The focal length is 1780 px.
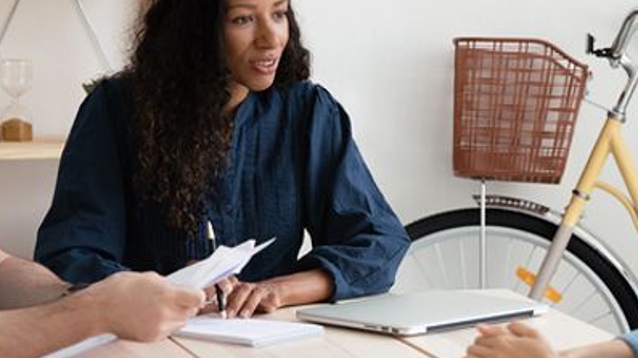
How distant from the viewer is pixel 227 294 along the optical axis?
8.48 ft

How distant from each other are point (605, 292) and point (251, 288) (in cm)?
185

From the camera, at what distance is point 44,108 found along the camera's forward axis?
403 cm

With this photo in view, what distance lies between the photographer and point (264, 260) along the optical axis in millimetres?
2883

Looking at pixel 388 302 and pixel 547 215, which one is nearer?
pixel 388 302

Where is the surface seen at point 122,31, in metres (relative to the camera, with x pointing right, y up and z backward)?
(-0.44, 0.34, -4.06)

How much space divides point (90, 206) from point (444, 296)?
583 millimetres

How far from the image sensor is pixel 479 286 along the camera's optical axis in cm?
439

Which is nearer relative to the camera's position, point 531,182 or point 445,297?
point 445,297

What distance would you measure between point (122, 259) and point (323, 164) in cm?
36

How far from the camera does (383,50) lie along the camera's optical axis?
4264mm

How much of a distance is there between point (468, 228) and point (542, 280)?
10.1 inches

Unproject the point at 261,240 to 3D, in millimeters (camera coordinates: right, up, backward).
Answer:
(-94, -100, -2919)

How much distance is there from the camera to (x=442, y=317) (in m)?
2.46

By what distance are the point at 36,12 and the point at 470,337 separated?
75.2 inches

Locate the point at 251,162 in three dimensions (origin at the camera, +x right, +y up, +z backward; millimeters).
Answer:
(-110, 26, -2918)

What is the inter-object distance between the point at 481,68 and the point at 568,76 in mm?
202

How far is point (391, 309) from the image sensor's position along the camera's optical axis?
2.54 metres

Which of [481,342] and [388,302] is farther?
[388,302]

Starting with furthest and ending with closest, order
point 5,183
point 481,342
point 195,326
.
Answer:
point 5,183
point 195,326
point 481,342

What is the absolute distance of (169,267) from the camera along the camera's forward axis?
2887 mm

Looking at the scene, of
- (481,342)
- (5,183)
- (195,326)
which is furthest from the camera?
(5,183)

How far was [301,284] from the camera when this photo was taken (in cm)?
266
